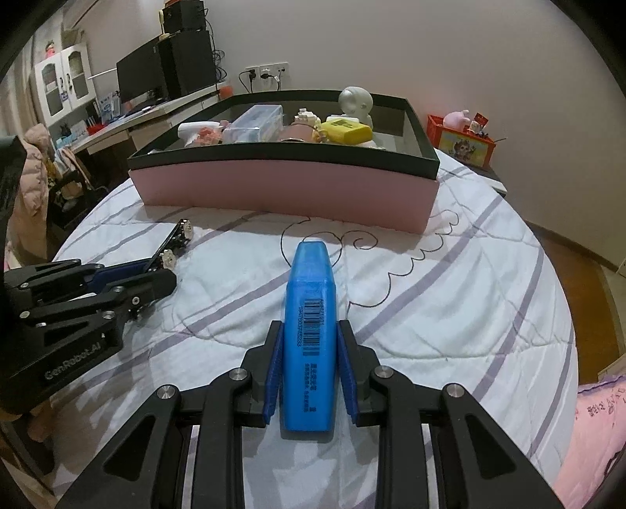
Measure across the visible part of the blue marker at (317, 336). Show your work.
Physical size: about 2.3 cm
Opposite edges: (284, 335), (336, 337)
Apparent size = sqrt((336 - 284)^2 + (337 - 335)^2) = 52 px
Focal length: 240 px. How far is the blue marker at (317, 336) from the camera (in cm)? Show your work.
Distance = focal length * physical size / apparent size = 240 * 2.3 / 52 = 10.6 cm
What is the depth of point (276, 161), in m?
0.15
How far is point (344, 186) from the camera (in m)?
0.15
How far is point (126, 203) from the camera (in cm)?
22.0
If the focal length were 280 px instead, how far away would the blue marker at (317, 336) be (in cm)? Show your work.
Distance = focal length * physical size / apparent size = 280 * 2.3 / 52 = 12.4 cm
